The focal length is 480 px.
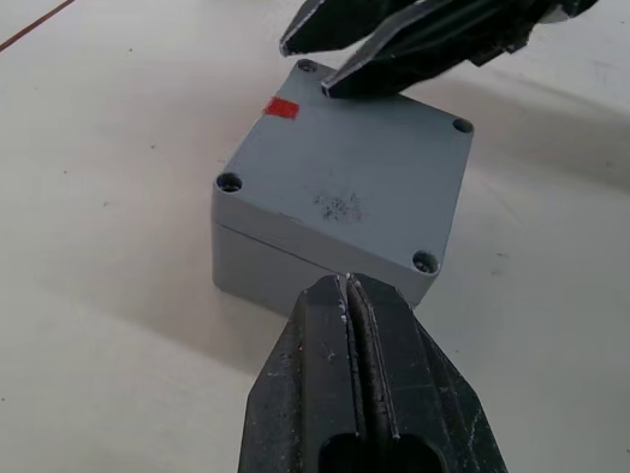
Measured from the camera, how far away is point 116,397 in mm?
148

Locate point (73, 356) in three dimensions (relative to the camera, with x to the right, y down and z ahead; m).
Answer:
(-0.080, 0.040, 0.153)

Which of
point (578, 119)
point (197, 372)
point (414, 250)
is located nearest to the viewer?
point (414, 250)

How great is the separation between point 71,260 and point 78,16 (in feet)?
0.527

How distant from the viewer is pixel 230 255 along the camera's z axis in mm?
158

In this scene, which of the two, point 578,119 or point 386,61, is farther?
point 578,119

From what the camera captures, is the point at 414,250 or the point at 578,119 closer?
the point at 414,250

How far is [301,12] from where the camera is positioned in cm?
17.7

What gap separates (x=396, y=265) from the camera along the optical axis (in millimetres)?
133

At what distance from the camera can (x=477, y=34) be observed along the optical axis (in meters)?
0.170

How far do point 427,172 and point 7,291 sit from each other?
0.151 m

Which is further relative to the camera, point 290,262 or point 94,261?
point 94,261

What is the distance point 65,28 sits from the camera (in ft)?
0.821

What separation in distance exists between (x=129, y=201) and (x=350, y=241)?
0.349ft

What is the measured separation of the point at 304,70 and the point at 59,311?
122mm

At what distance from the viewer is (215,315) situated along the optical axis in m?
0.172

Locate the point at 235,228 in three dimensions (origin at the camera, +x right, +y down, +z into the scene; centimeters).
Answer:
(-2.5, -0.2, 14.5)

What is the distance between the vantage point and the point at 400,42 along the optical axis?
0.163m

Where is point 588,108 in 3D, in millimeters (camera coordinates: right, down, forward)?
(173, -81, 306)

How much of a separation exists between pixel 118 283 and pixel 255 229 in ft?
0.212

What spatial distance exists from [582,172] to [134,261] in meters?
0.238

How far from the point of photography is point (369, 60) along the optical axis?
163mm

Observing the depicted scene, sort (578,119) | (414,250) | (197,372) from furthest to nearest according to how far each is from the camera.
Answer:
(578,119), (197,372), (414,250)
